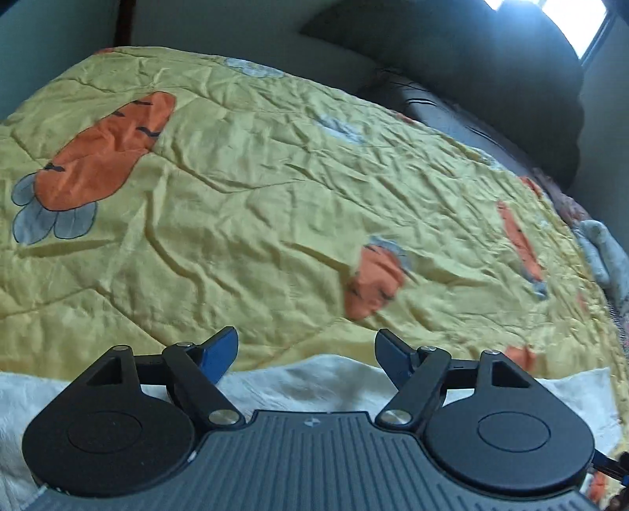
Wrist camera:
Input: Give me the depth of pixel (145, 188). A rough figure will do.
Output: about 20 centimetres
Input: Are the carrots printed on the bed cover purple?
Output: No, the carrots printed on the bed cover are orange.
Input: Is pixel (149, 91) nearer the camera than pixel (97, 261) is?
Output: no
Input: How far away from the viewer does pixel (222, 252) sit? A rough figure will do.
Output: about 19 centimetres
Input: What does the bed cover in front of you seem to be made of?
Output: Quilted fabric
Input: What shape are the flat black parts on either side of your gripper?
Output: They are round, like discs.
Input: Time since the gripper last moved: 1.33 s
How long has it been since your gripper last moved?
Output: It has been 1.33 s since my gripper last moved.
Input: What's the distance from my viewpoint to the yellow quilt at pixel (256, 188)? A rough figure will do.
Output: about 24 centimetres
